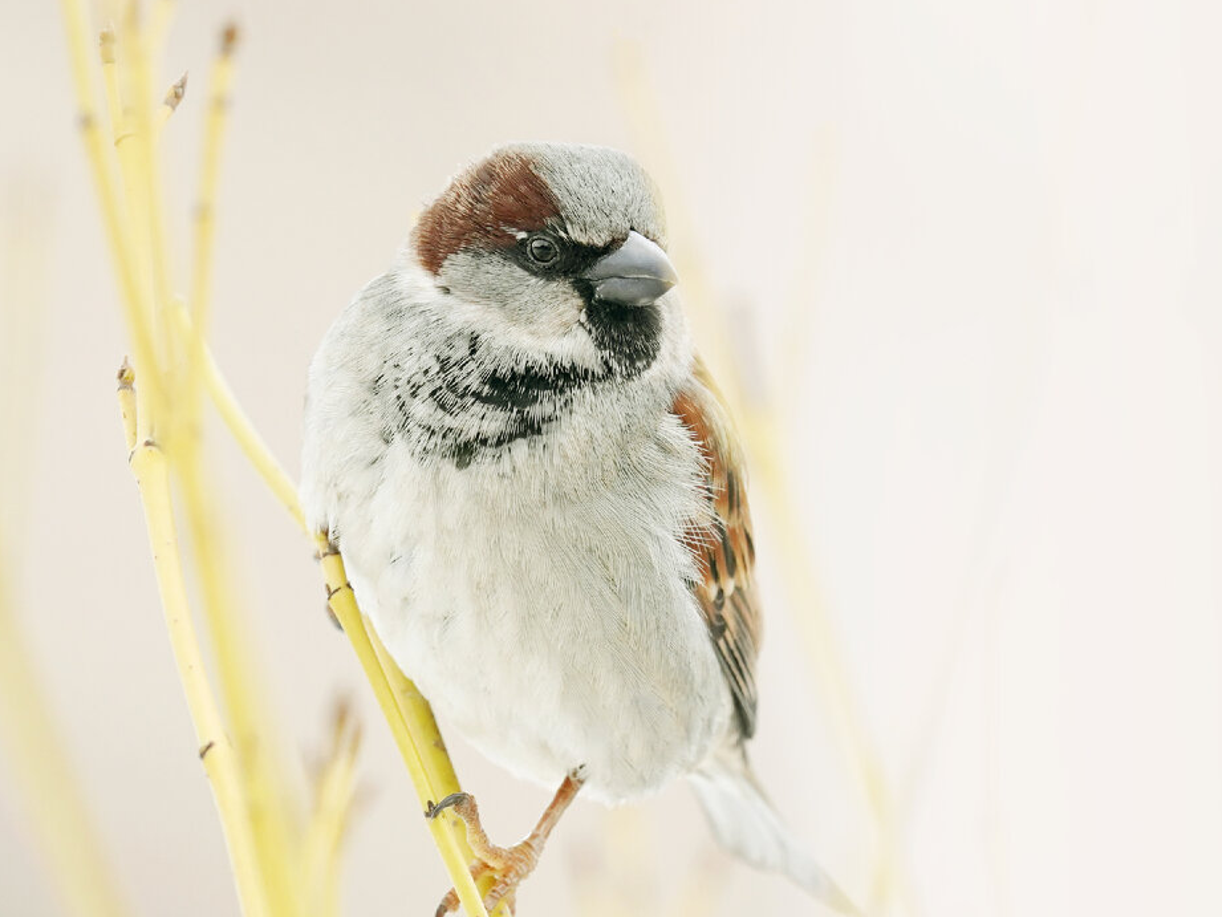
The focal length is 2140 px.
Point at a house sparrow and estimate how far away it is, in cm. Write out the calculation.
Location: (549, 499)
Edge pixels: (461, 175), (633, 799)
Size in the image = sqrt((633 - 461)**2 + (799 - 175)**2) = 647 px
True size ~ 9.5 cm
Depth = focal length * true size / size in the image = 2140 * 9.5 / 647 = 31.4 cm
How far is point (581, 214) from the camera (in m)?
0.30
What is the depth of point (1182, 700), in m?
0.43
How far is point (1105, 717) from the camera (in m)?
0.45
